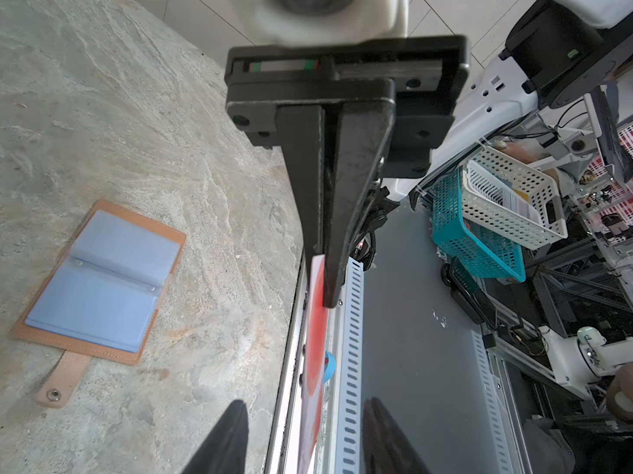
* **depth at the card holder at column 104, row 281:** 30 cm.
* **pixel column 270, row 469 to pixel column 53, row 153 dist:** 42 cm.
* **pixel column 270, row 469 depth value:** 31 cm.
